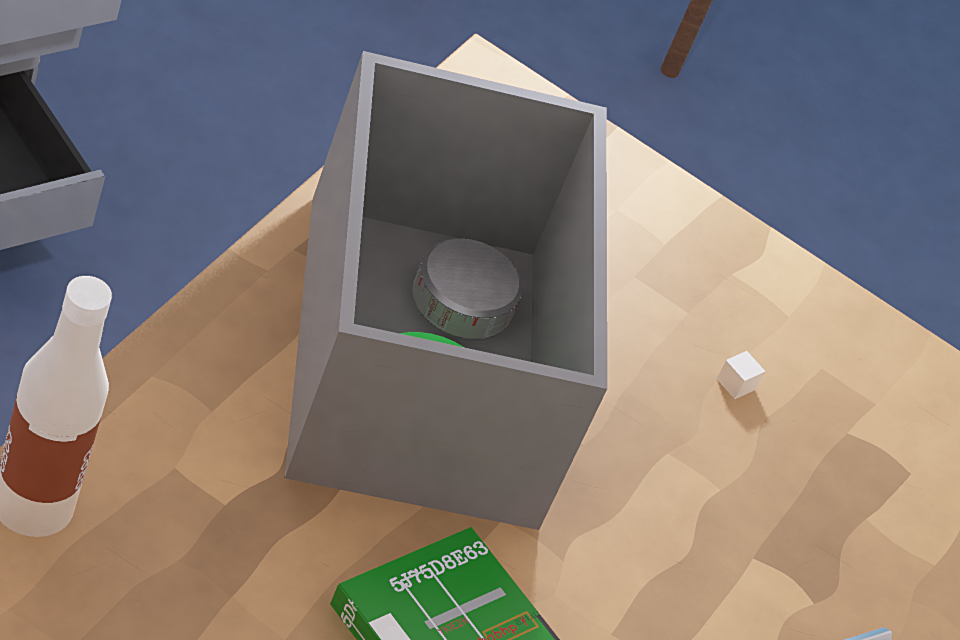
nearer of the point at (455, 241) and the bottle near (56, 417) = The bottle near (56, 417).
distance camera to the block near (740, 375) = 2.28 m.
front-most of the point at (642, 132), the point at (314, 285) = The point at (314, 285).
the point at (351, 423)/the point at (0, 440) farther from lens = The point at (0, 440).
